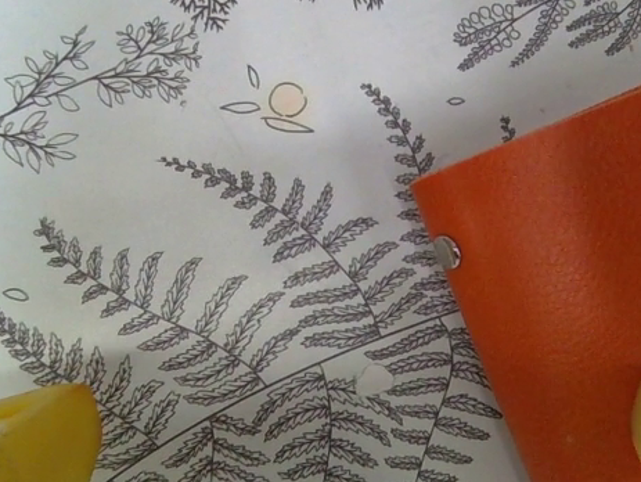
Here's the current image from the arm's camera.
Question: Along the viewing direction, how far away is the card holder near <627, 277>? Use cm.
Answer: Roughly 8.9 cm

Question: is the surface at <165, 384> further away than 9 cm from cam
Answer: Yes

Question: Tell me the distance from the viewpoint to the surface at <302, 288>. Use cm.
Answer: Roughly 10.8 cm

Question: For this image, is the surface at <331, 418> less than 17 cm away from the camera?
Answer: Yes

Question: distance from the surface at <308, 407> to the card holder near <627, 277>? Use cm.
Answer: Roughly 6.4 cm

